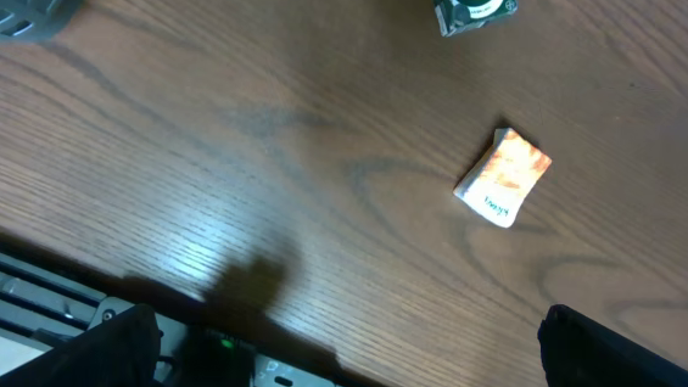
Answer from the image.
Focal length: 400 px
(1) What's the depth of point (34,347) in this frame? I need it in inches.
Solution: Looks like 12 in.
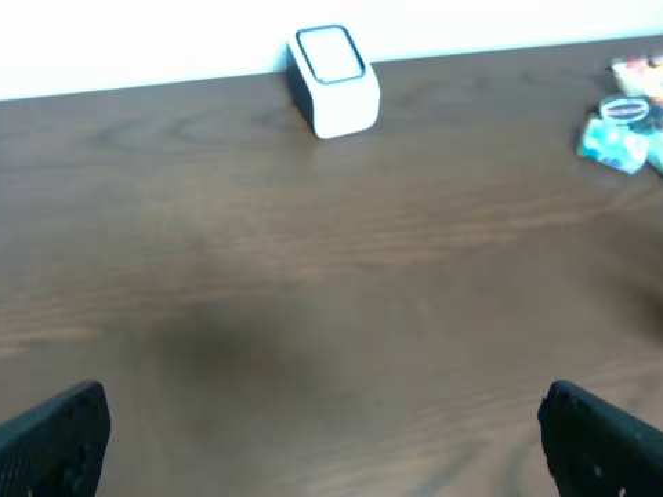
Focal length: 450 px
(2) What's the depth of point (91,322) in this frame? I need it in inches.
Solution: Looks like 15 in.
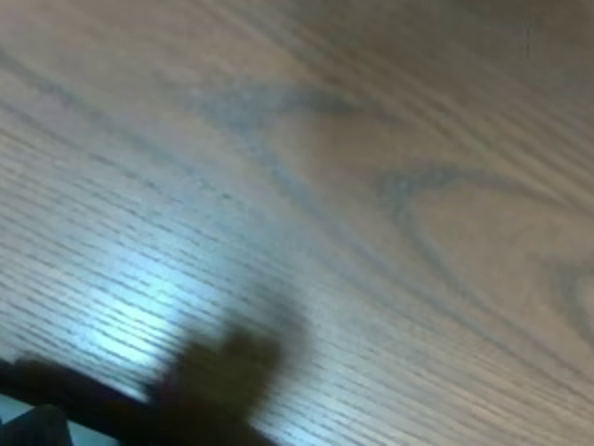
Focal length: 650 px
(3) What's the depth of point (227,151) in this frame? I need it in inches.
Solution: Looks like 13 in.
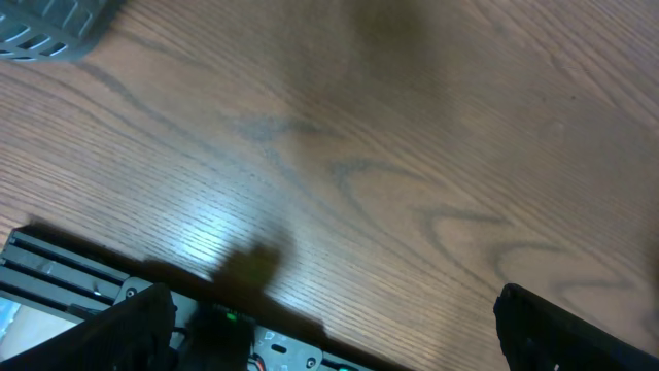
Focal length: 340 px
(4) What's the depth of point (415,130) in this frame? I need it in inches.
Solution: Looks like 14 in.
